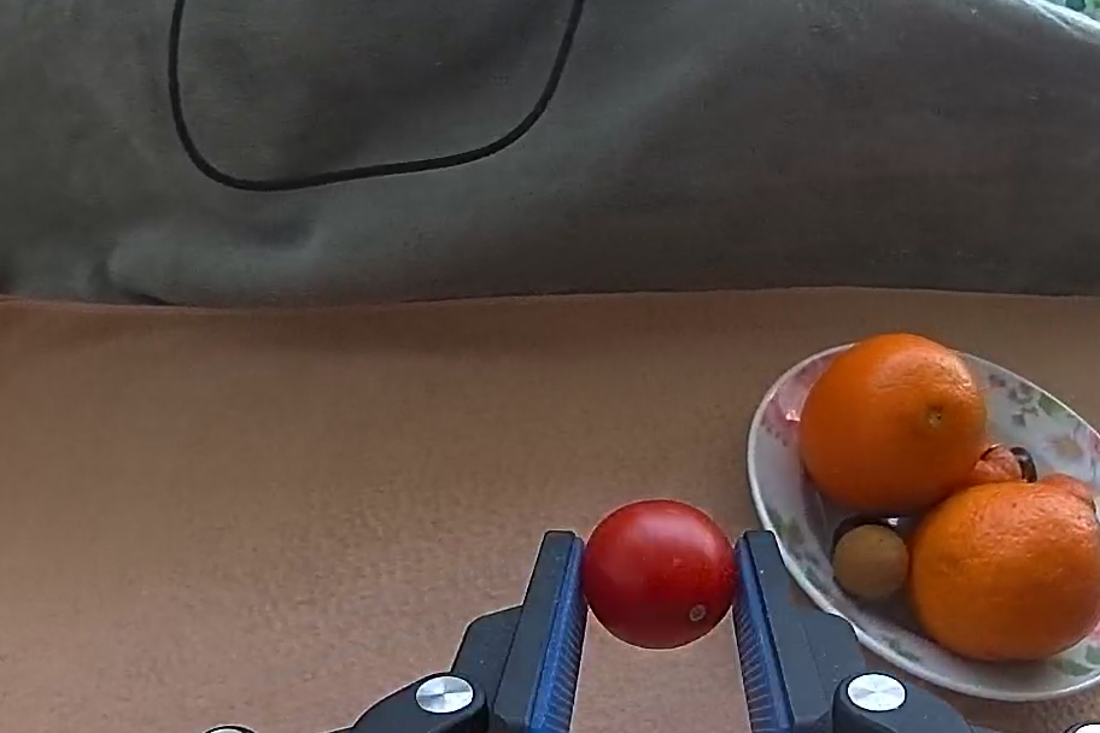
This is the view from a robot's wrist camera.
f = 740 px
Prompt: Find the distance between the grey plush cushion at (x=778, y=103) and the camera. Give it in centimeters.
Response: Roughly 29.4 cm

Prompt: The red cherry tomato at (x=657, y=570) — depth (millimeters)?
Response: Roughly 106 mm

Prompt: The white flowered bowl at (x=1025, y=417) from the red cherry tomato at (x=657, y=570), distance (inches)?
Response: Roughly 10.5 in

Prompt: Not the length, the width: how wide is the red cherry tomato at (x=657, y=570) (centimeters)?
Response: Roughly 2.3 cm

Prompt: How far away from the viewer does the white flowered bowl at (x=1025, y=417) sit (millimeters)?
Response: Roughly 313 mm

